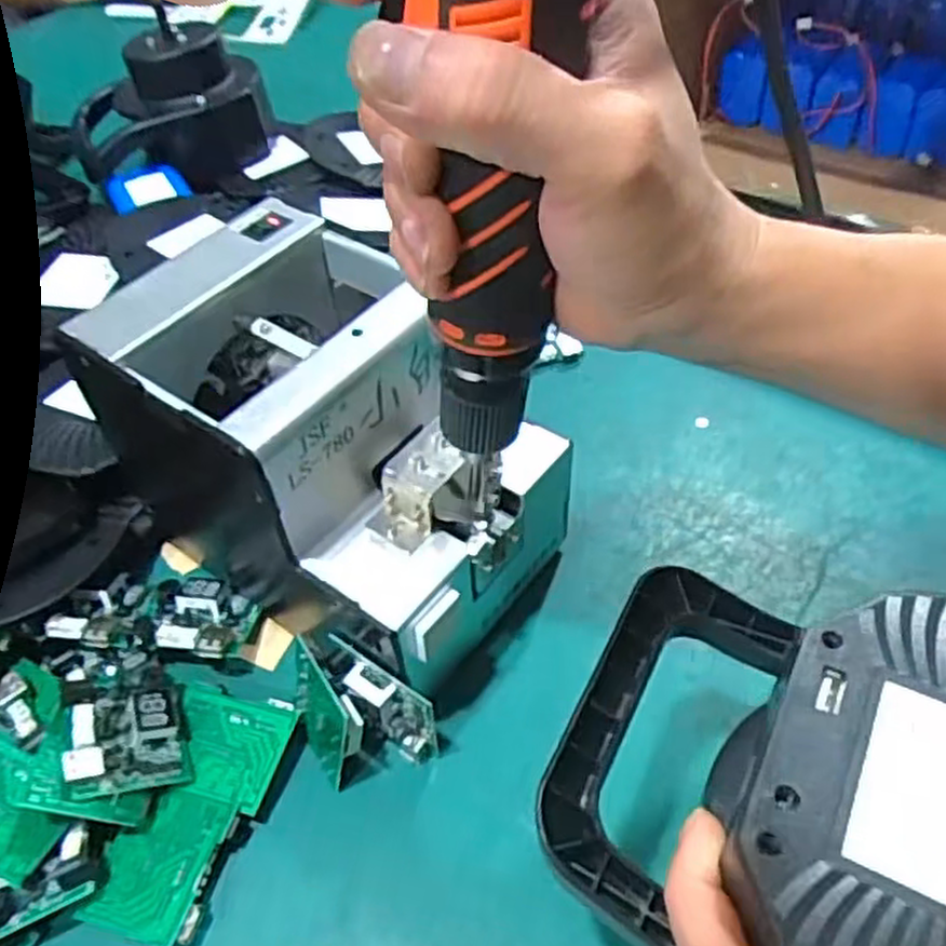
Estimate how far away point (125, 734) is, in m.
0.35
